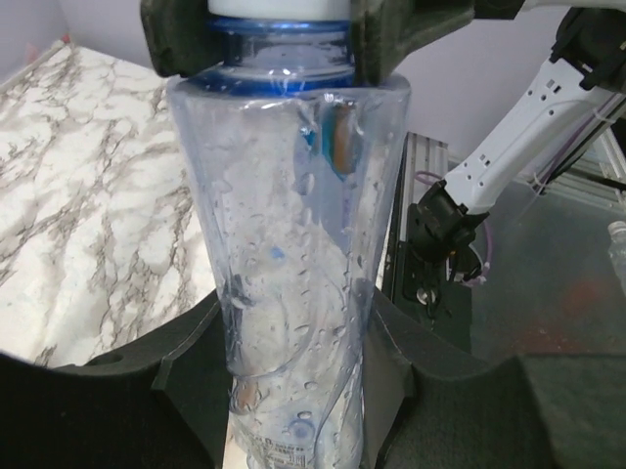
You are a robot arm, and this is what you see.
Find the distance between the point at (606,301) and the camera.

67.3 cm.

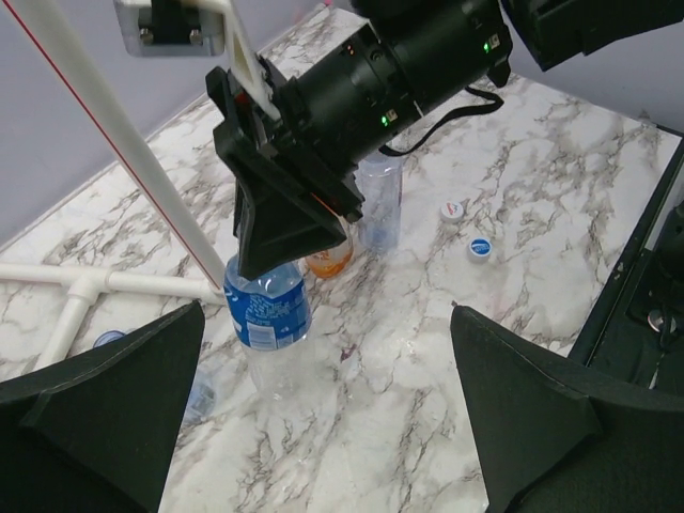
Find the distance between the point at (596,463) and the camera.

6.5 cm.

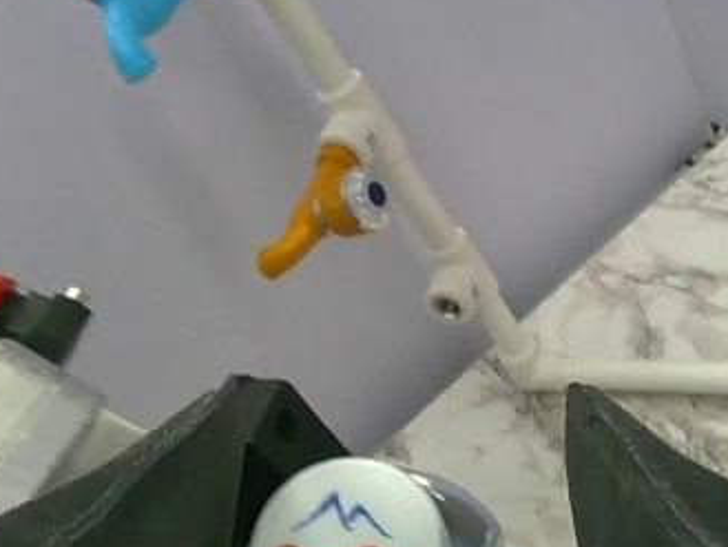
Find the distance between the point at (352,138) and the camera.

56.9 cm.

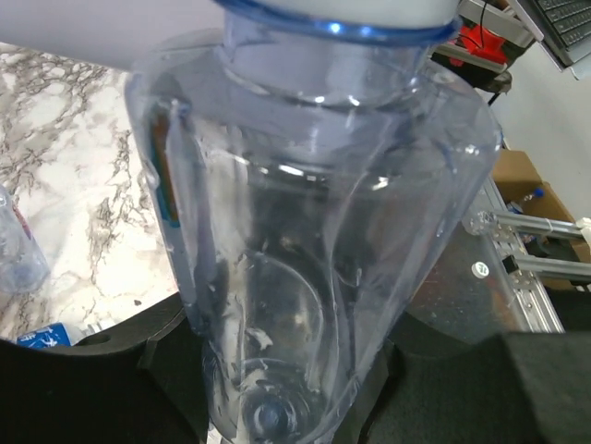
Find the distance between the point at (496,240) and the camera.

75.4 cm.

